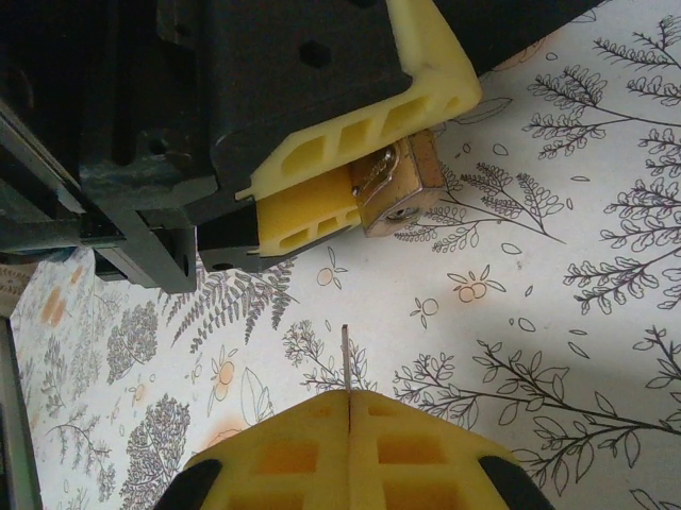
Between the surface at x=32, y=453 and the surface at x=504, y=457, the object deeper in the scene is the surface at x=32, y=453.
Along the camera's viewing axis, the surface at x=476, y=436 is 0.070m out.
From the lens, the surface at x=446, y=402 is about 0.119m away.
